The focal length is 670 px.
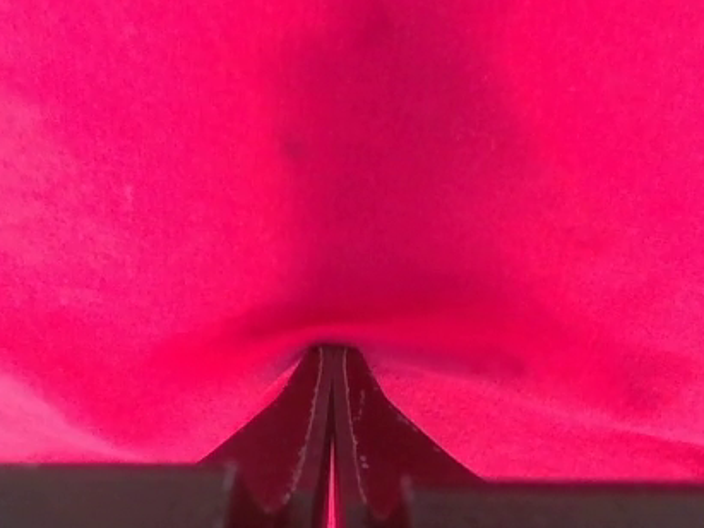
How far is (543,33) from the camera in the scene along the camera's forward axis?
0.342 ft

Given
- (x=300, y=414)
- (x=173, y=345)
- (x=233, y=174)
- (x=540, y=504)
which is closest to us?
(x=540, y=504)

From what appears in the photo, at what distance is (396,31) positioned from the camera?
10.6 cm

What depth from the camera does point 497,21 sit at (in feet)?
0.340

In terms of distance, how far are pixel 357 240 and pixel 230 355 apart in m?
0.044

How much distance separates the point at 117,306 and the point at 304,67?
6.7cm

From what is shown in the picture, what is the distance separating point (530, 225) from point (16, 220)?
100 mm

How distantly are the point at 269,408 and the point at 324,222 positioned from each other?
0.037 metres

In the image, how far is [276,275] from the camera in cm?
13.2

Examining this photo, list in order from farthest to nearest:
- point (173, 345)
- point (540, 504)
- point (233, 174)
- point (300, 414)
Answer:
point (173, 345), point (233, 174), point (300, 414), point (540, 504)

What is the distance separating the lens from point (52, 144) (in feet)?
0.405

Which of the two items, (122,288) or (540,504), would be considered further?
(122,288)

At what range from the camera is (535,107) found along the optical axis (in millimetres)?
111

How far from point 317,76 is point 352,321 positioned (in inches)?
2.07

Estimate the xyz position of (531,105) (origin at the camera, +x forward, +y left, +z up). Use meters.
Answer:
(0.111, -0.029, 0.026)

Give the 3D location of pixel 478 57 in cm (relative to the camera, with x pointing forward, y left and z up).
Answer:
(10.7, -2.0, 3.3)

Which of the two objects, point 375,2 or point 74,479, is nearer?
point 74,479

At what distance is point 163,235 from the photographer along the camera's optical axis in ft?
0.430

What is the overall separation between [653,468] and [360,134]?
0.344 feet

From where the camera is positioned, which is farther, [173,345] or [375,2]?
[173,345]

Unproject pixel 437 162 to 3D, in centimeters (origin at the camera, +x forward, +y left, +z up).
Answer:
(11.7, -1.5, 1.8)

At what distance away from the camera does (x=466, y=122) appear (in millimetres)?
113

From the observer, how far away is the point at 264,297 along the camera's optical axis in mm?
137
